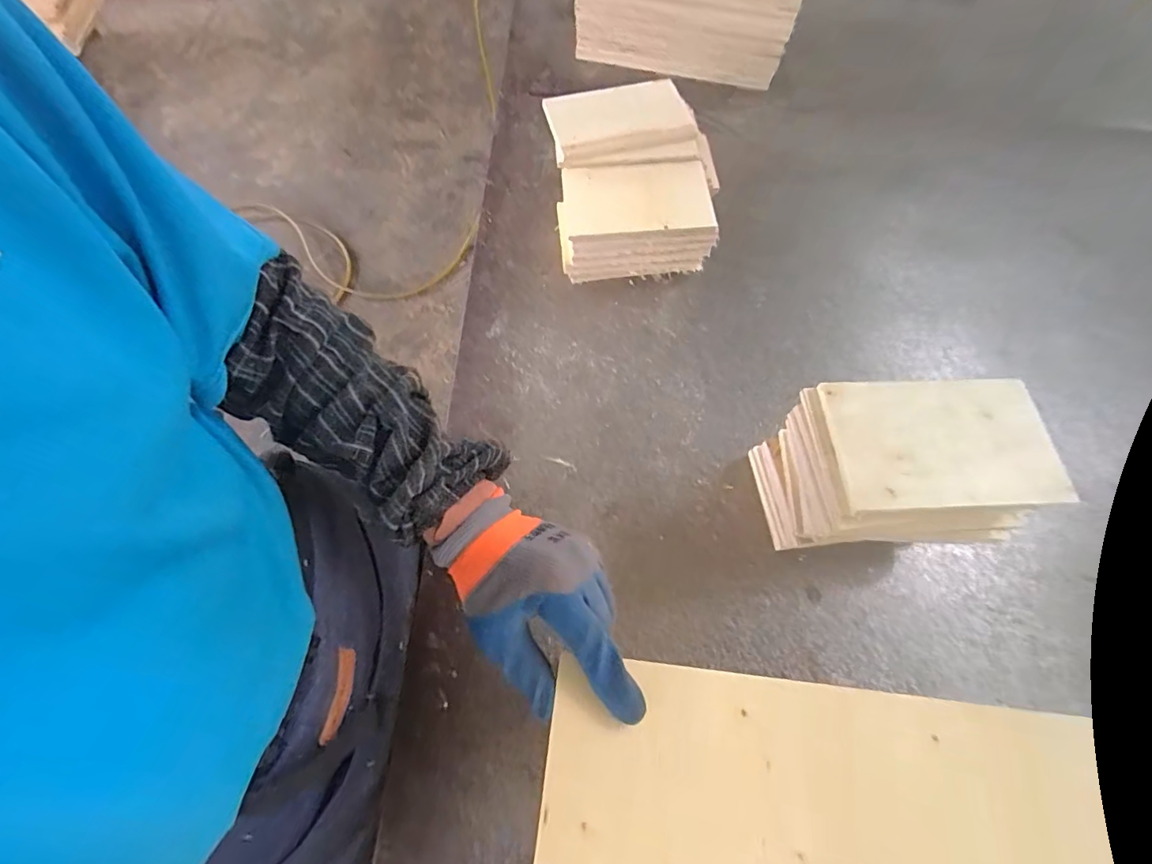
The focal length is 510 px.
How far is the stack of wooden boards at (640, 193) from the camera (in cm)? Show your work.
Edges: (622, 85), (647, 276)
Real size ≈ 26.4 cm
Size in pixels = √((647 - 622)² + (276 - 85)²) = 193 px
Depth = focal length · real size / size in pixels = 510 · 26.4 / 193 = 69.8 cm
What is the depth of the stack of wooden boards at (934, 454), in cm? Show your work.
Edges: (751, 472), (1063, 462)
Real size ≈ 30.9 cm
Size in pixels = √((1063 - 751)² + (472 - 462)²) = 312 px
Depth = focal length · real size / size in pixels = 510 · 30.9 / 312 = 50.5 cm
